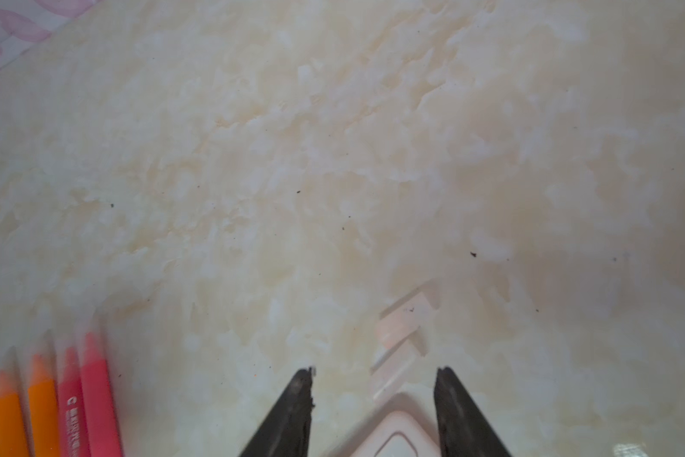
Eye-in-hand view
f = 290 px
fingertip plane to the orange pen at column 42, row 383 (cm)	10.6
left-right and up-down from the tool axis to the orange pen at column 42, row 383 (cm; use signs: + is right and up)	[-28.3, -14.3]
